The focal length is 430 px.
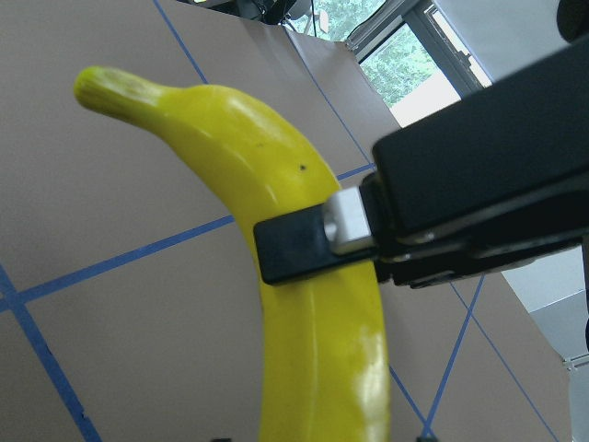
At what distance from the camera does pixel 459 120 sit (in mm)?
103

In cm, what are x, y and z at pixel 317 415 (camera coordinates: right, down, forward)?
(0.7, 6.0, 13.2)

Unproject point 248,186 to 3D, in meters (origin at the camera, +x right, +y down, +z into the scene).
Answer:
(-0.016, -0.013, 0.150)

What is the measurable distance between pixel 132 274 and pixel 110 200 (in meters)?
0.084

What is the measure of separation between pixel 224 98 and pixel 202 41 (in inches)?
25.18

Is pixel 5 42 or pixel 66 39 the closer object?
pixel 5 42

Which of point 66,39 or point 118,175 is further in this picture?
point 66,39

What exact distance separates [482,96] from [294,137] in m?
0.075

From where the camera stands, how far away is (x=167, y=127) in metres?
0.156

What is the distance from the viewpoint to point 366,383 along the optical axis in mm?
137

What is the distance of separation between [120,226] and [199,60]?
1.228 feet

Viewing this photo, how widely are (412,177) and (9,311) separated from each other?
0.335 meters

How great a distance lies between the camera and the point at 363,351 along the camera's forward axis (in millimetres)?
140

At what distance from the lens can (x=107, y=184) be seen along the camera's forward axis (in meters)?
0.443

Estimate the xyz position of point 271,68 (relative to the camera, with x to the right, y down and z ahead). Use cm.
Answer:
(-4.6, -31.4, 87.0)

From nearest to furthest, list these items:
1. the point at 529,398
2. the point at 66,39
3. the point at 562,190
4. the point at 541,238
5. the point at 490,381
the point at 562,190, the point at 541,238, the point at 66,39, the point at 490,381, the point at 529,398

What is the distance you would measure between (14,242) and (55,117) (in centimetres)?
15.5

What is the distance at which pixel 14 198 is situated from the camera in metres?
0.368

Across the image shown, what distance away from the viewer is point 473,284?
3.475ft

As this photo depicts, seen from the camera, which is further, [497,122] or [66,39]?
[66,39]

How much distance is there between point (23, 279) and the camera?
0.340 m

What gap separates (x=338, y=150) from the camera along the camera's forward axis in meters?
0.897

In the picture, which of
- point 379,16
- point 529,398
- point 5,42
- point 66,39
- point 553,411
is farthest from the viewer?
point 379,16
